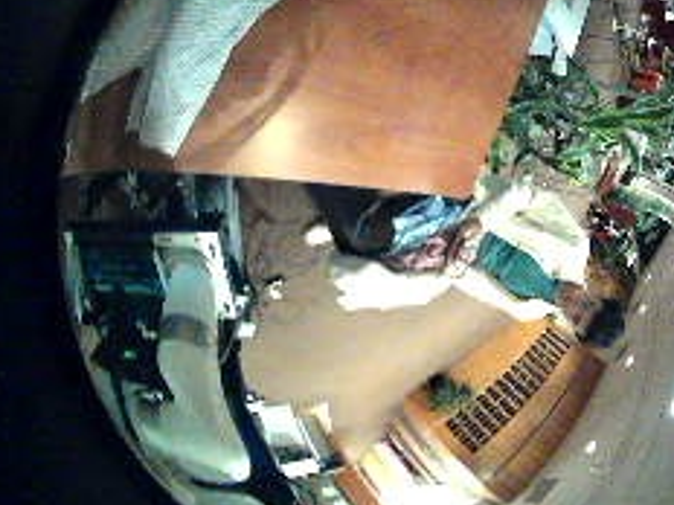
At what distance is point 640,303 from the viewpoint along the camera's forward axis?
1642mm

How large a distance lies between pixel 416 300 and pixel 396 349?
2.114 meters

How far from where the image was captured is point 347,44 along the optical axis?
0.203m

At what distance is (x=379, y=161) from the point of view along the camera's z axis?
30.9cm

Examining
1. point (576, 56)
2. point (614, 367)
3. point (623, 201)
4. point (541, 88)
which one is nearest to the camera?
point (541, 88)

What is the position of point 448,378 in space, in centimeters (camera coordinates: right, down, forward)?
(182.8, 252.5, 359.0)

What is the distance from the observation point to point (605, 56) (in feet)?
1.512

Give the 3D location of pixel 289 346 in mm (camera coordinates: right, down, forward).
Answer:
(-419, 725, 1795)

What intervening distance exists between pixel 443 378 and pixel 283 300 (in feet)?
12.273

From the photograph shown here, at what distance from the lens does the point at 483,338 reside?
3806 millimetres

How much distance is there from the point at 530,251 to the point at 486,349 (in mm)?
4573

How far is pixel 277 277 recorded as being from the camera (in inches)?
39.55

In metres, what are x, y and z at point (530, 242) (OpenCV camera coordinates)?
(0.628, -0.011, 0.534)

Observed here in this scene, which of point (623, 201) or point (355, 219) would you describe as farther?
point (623, 201)

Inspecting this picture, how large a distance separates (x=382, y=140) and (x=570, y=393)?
573.7 cm

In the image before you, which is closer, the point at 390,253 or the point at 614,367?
the point at 390,253

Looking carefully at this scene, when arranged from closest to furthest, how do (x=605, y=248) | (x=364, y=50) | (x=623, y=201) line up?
(x=364, y=50) < (x=623, y=201) < (x=605, y=248)

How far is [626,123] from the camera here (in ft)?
0.390

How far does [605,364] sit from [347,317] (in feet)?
19.566

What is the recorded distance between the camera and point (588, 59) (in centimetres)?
57.9

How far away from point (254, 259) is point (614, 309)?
1550 millimetres

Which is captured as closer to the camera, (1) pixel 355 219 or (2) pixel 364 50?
(2) pixel 364 50

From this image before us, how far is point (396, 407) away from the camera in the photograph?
3862 millimetres
